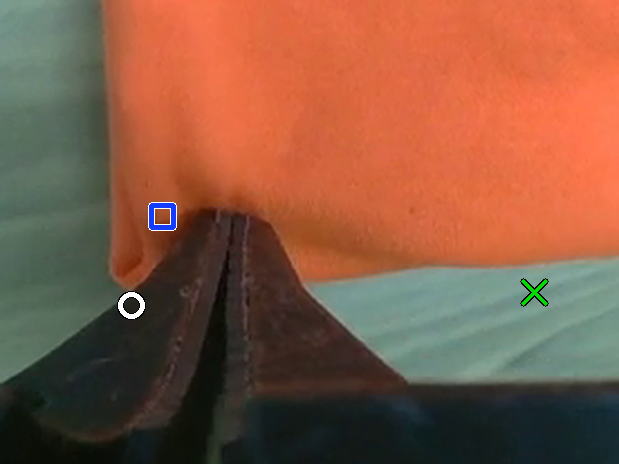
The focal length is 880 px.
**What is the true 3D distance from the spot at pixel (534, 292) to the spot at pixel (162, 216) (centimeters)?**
8.0 centimeters.

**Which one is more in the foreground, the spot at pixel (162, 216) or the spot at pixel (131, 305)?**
The spot at pixel (131, 305).

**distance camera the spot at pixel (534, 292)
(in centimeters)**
18.1 centimeters.

